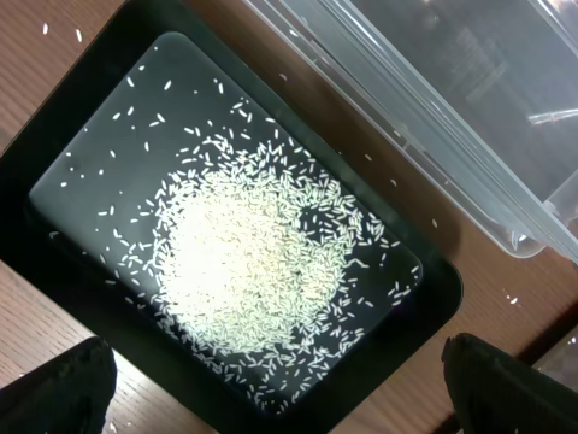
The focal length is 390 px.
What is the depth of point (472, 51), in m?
0.26
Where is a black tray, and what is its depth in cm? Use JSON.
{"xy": [1, 216], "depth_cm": 25.4}
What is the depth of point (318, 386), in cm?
29.9
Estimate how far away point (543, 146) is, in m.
0.27
